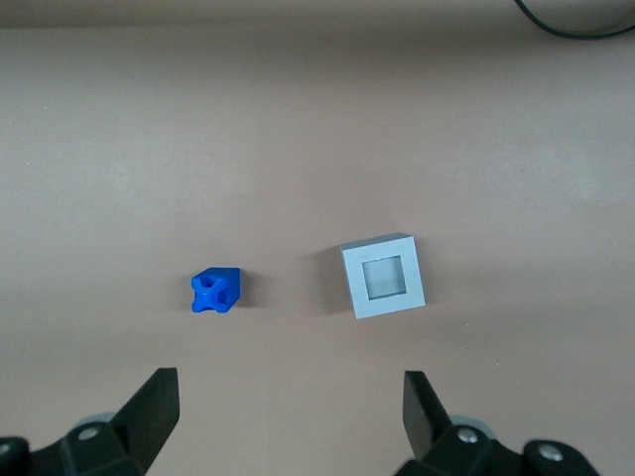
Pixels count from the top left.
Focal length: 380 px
The camera is separated from the surface at (x=342, y=329) by 56.8 cm.
The surface at (x=223, y=106) lies at roughly 54.3 cm from the camera.
Between the surface at (x=112, y=428) and the surface at (x=332, y=109), the lens is nearest to the surface at (x=112, y=428).
